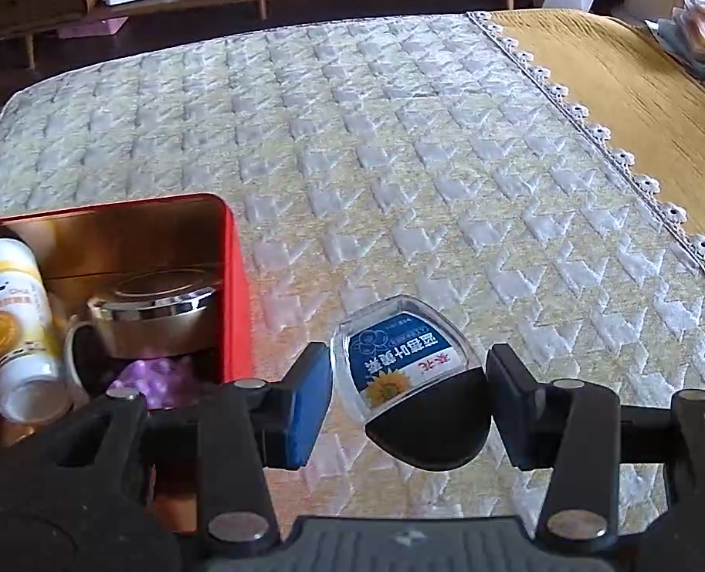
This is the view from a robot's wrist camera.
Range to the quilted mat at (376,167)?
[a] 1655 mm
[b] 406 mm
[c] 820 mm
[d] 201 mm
[b]
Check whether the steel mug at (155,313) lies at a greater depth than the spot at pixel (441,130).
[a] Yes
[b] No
[b]
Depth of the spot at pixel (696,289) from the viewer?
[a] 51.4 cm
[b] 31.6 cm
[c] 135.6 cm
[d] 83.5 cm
[b]
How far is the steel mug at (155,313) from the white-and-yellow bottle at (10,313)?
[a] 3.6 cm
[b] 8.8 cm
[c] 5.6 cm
[b]
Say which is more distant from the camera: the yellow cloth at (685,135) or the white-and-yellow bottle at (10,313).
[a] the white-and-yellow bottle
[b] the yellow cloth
[b]
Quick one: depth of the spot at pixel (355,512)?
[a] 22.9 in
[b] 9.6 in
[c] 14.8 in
[b]
